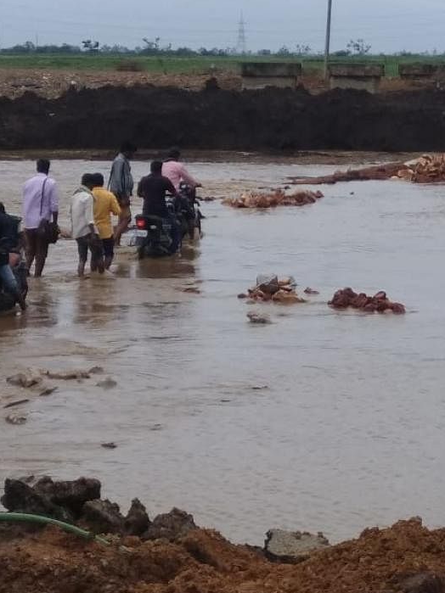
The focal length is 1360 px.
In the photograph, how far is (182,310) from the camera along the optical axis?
16.7 metres

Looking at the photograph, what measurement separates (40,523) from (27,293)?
10500 mm

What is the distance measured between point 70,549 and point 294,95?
43.1m

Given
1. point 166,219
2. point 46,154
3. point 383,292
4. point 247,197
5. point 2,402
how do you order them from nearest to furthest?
point 2,402 < point 383,292 < point 166,219 < point 247,197 < point 46,154

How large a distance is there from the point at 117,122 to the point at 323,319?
30.6 metres

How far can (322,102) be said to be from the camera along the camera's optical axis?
4806 cm

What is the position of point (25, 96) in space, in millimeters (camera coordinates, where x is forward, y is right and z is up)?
(47421, -6764, 6889)

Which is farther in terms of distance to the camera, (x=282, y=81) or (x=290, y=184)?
(x=282, y=81)

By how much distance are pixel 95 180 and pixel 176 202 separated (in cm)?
403

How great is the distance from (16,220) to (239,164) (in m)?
27.7

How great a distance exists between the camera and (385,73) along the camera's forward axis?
63384 mm

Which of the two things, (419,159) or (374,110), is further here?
(374,110)

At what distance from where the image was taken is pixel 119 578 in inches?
249

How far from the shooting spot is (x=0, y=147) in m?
45.5

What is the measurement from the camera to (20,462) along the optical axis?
9.93 m

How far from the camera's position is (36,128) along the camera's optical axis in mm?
46170

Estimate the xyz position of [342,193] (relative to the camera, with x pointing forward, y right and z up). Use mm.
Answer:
(33470, 2940, 2532)

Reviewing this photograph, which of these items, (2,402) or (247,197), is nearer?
(2,402)

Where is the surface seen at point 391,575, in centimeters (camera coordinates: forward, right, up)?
(608, 76, -126)

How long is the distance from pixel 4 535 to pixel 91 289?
11153 millimetres

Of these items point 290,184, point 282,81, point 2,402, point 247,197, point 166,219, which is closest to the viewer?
point 2,402

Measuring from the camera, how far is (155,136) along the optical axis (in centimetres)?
4619

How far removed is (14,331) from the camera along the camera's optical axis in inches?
589
